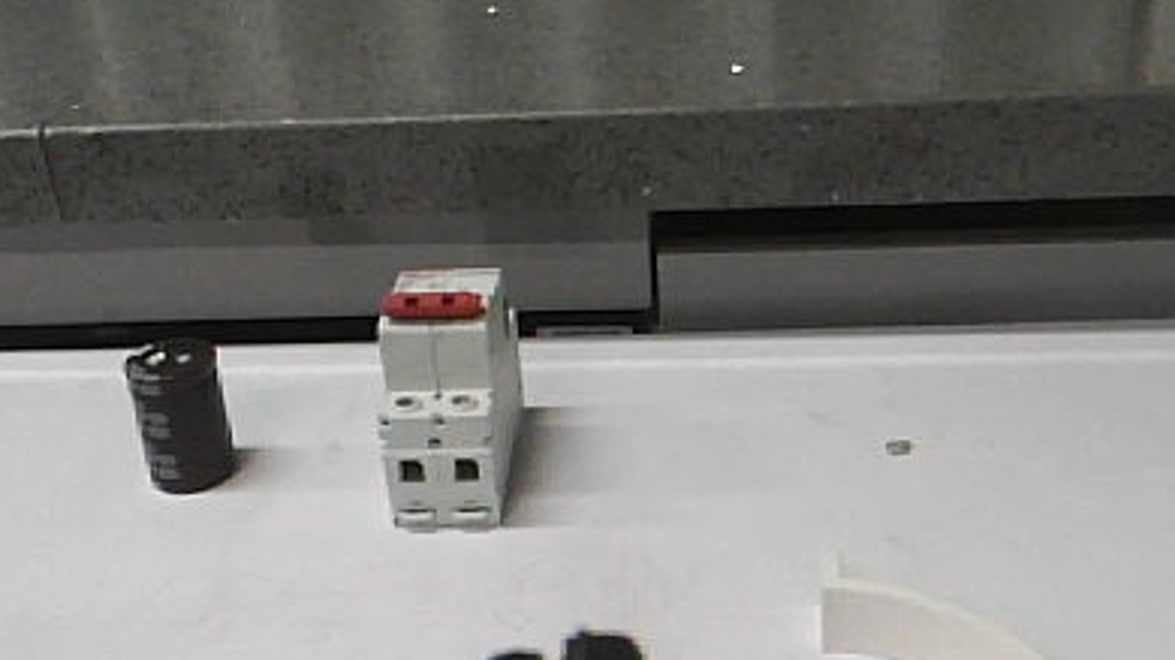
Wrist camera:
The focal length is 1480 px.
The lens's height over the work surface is 0.27m.
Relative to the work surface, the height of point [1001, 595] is 0.00m.
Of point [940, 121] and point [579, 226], point [579, 226] is lower.
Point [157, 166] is 0.08m above the work surface.
